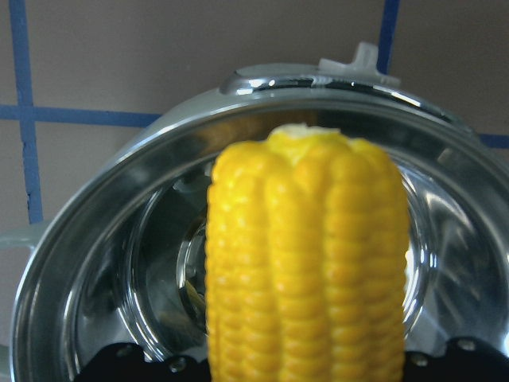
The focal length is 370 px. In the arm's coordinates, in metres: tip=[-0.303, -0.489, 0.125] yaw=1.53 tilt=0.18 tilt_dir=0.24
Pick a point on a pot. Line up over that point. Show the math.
Pot: pixel (115, 270)
Going straight down, the gripper lands at: (264, 221)
Error right in the image ~ -0.086 m
Error up in the image ~ 0.005 m, ignoring height (the point only appears below the landing spot because of the viewpoint)
Image right, in the arm's axes = (cos(yaw), sin(yaw)) = (cos(1.53), sin(1.53)) = (0.041, 0.999)
Image up, in the arm's axes = (-sin(yaw), cos(yaw)) = (-0.999, 0.041)
Move = error right * image right + error up * image up = -0.086 * (0.041, 0.999) + 0.005 * (-0.999, 0.041) = (-0.009, -0.086) m
Target = tip + move = (-0.303, -0.489) + (-0.009, -0.086) = (-0.312, -0.575) m
Distance to move = sqrt((-0.009)**2 + (-0.086)**2) = 0.086 m
Lined up to begin with (within 0.02 m)? 0.086 >= 0.02, so no
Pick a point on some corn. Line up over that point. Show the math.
Corn: pixel (306, 244)
Going straight down, the gripper lands at: (264, 221)
Error right in the image ~ -0.003 m
Error up in the image ~ 0.062 m, ignoring height (the point only appears below the landing spot because of the viewpoint)
Image right, in the arm's axes = (cos(yaw), sin(yaw)) = (cos(1.53), sin(1.53)) = (0.041, 0.999)
Image up, in the arm's axes = (-sin(yaw), cos(yaw)) = (-0.999, 0.041)
Move = error right * image right + error up * image up = -0.003 * (0.041, 0.999) + 0.062 * (-0.999, 0.041) = (-0.062, 0.000) m
Target = tip + move = (-0.303, -0.489) + (-0.062, 0.000) = (-0.365, -0.489) m
Distance to move = sqrt((-0.062)**2 + 0.000**2) = 0.062 m
Lined up to begin with (within 0.02 m)? 0.062 >= 0.02, so no
